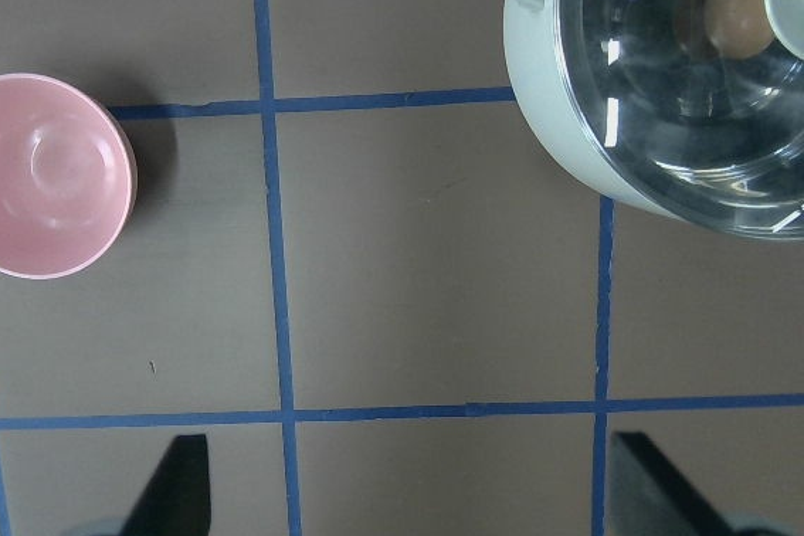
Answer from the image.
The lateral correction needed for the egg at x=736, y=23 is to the right.
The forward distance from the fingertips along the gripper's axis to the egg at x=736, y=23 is 0.23 m.
